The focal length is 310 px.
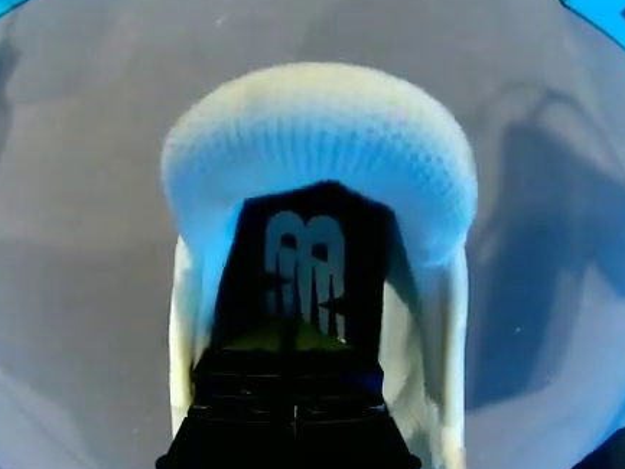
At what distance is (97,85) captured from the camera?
0.141 m

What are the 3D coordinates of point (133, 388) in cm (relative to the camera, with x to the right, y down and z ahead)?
(-10.5, 9.7, 14.3)

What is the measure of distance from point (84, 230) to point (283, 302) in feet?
0.432

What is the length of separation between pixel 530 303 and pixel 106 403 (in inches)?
10.99

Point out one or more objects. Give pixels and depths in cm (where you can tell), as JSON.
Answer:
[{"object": "black insole", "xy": [299, 264], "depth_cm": 10.3}, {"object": "white heel collar", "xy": [321, 133]}]

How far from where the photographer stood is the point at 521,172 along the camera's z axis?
0.507 feet

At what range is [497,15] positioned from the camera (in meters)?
0.155

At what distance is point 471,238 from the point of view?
0.153 m

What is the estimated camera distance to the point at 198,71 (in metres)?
0.145

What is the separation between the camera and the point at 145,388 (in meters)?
0.144

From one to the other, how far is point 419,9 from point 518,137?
0.347 ft

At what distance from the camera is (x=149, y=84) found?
5.64 inches

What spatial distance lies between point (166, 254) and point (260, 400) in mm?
103

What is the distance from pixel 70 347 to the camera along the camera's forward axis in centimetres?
14.1

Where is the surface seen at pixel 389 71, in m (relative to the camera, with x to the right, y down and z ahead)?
(0.045, -0.091, 0.150)
